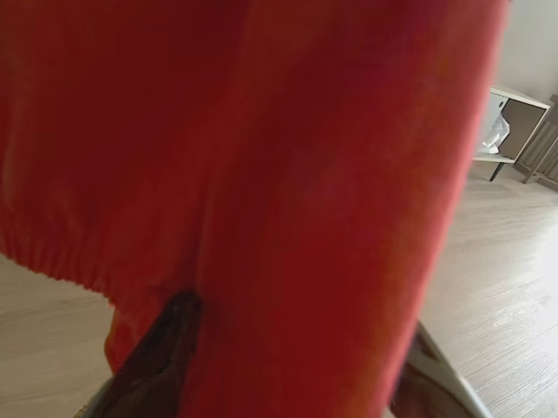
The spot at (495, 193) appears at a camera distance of 2.38 m.
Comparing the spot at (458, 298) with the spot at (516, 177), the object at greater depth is the spot at (516, 177).
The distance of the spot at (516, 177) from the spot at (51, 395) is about 3.02 m.
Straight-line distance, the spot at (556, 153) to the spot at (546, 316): 1.99 m.
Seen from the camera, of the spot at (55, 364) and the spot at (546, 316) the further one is the spot at (546, 316).
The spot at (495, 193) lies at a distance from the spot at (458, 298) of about 1.34 m.
